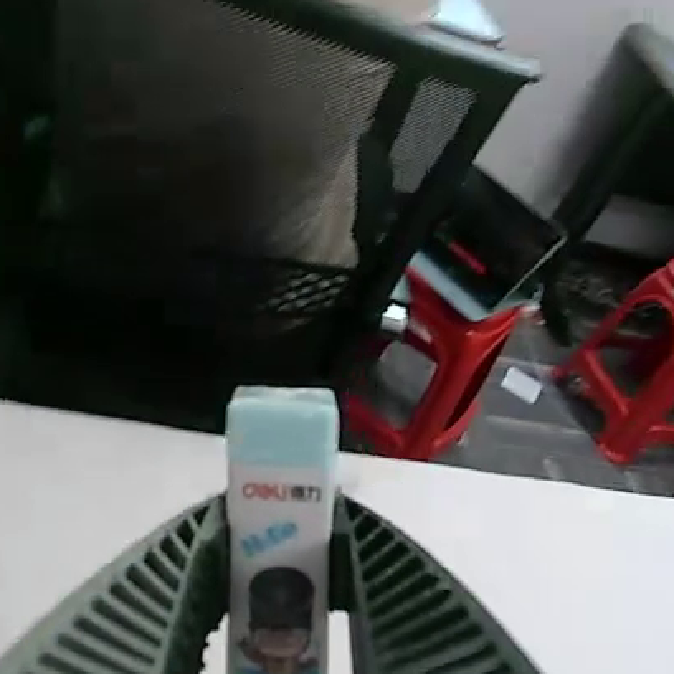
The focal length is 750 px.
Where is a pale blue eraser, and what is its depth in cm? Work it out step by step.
Location: (281, 461)
Opposite edges: (228, 580), (327, 580)
Apparent size = 327 − 228 = 99 px
Actual size ≈ 1.6 cm
Depth = focal length × actual size / apparent size = 750 × 1.6 / 99 = 12.1 cm
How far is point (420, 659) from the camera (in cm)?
9.3
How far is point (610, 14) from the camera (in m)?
2.050
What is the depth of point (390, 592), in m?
0.105
